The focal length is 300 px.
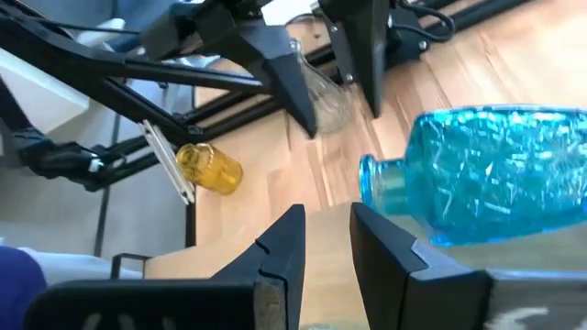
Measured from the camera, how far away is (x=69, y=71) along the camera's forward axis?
0.362 m

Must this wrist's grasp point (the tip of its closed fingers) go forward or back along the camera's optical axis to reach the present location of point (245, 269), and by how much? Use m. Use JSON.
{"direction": "back", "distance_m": 0.049}

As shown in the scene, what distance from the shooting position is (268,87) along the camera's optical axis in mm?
172

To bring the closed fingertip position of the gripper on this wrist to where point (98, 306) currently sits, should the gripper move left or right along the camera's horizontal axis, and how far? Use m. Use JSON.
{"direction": "left", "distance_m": 0.035}

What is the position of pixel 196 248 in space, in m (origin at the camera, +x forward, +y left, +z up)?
(0.286, 0.099, -0.081)

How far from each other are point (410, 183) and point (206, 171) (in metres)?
0.326

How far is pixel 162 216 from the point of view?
1.701 metres

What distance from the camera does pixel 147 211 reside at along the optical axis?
177.7 centimetres

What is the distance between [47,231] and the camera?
2.170m

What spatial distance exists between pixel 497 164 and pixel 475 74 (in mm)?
292

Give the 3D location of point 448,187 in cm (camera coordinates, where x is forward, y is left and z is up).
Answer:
(15.3, -7.7, -1.2)

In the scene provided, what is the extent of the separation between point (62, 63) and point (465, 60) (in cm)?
50.7

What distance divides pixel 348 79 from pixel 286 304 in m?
0.414

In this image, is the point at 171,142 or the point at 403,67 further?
the point at 171,142

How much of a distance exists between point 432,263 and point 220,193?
0.447 metres

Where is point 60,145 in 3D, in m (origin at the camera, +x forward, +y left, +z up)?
(0.573, 0.465, 0.038)

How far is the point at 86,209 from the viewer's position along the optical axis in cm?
205.8

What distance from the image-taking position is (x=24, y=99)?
7.777 feet

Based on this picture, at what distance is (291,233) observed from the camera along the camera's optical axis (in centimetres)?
7.8

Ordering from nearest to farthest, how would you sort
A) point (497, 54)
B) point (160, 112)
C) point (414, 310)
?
point (414, 310), point (497, 54), point (160, 112)

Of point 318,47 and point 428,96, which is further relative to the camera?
point 318,47

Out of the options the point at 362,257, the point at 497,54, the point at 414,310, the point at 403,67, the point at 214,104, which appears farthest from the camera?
the point at 214,104

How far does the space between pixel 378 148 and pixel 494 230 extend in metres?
0.258

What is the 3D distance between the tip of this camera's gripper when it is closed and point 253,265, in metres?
0.051

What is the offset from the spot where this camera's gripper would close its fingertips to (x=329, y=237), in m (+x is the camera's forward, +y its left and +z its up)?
(0.122, -0.013, -0.038)

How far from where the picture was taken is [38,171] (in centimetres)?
54.1

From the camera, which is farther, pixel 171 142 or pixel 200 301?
pixel 171 142
